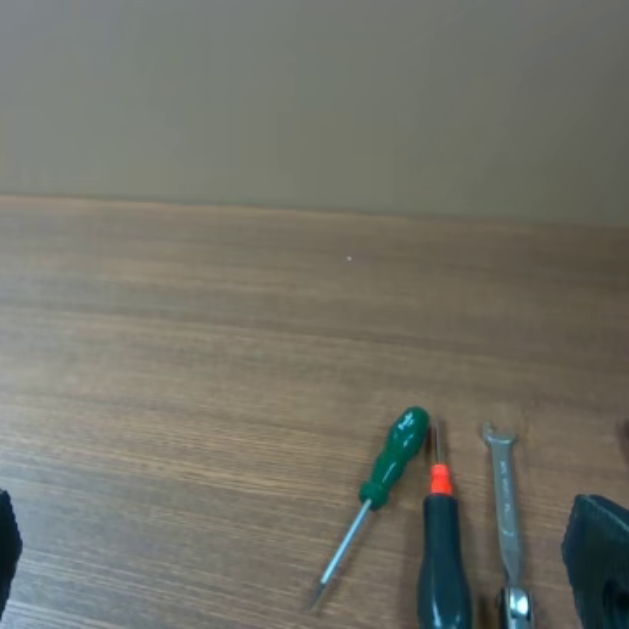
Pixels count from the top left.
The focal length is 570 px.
how do i move the hand so it points straight at the red-and-black screwdriver at pixel <444, 586>, left/right and up/down
Round it. Say it as you would aloud.
Right by seven centimetres and down by fourteen centimetres.
fingertips to the green screwdriver at pixel <409, 428> under 57 centimetres? (yes/no)
Yes.
How far forward is the red-and-black screwdriver at pixel <444, 586>, measured from the fingertips along where the gripper points? Round it. Say it as you would aloud.
Ten centimetres.
